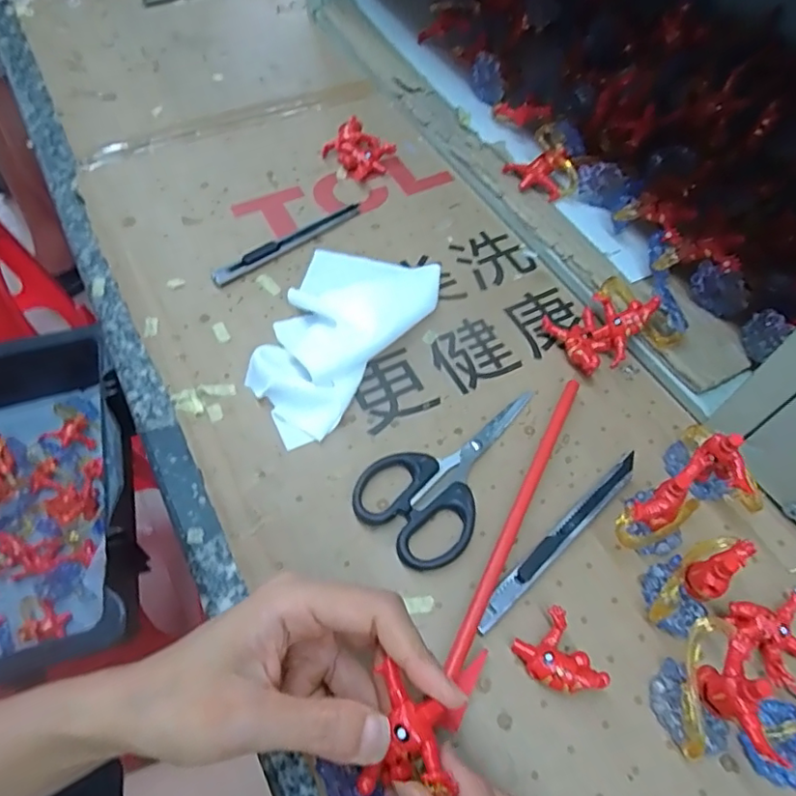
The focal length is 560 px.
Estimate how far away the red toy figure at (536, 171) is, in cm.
41.3
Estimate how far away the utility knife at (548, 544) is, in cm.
29.6
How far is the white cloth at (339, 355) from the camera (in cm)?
35.8
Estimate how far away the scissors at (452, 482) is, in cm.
31.6
